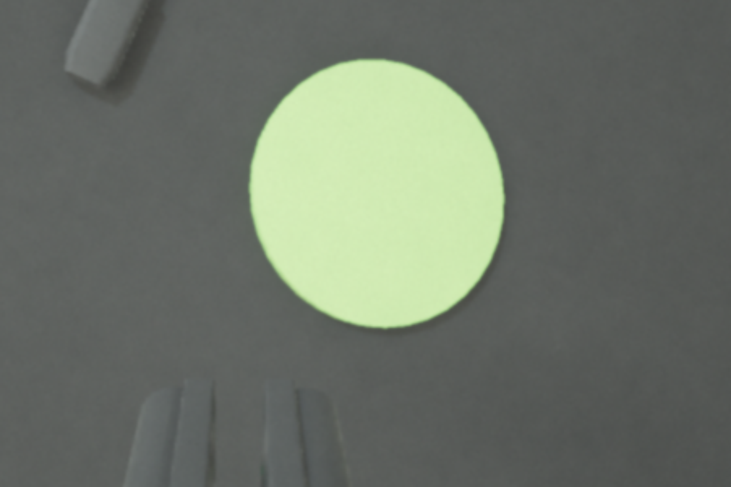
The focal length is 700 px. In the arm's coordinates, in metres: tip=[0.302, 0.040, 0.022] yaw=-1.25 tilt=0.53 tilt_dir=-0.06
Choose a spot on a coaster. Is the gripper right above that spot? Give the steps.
Coaster: pixel (376, 193)
Spot straight below the gripper: (189, 387)
Gap right in the image ≈ 0.063 m
Gap up in the image ≈ 0.065 m
Image right, in the arm's axes = (cos(yaw), sin(yaw)) = (cos(-1.25), sin(-1.25)) = (0.315, -0.949)
Image up, in the arm's axes = (-sin(yaw), cos(yaw)) = (0.949, 0.315)
Move = gap right × image right + gap up × image up = 0.063 × (0.315, -0.949) + 0.065 × (0.949, 0.315) = (0.082, -0.039) m
New position = tip + move = (0.302, 0.040) + (0.082, -0.039) = (0.384, 0.001) m
Distance to move = √(0.082² + (-0.039)²) = 0.091 m
Lined up (within 0.02 m)? 0.091 ≥ 0.02, so no
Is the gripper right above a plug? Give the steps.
Plug: pixel (111, 18)
Spot straight below the gripper: (189, 387)
Gap right in the image ≈ -0.027 m
Gap up in the image ≈ 0.115 m
Image right, in the arm's axes = (cos(yaw), sin(yaw)) = (cos(-1.25), sin(-1.25)) = (0.315, -0.949)
Image up, in the arm's axes = (-sin(yaw), cos(yaw)) = (0.949, 0.315)
Move = gap right × image right + gap up × image up = -0.027 × (0.315, -0.949) + 0.115 × (0.949, 0.315) = (0.101, 0.062) m
New position = tip + move = (0.302, 0.040) + (0.101, 0.062) = (0.403, 0.102) m
Distance to move = √(0.101² + 0.062²) = 0.119 m
Lined up (within 0.02 m)? 0.119 ≥ 0.02, so no
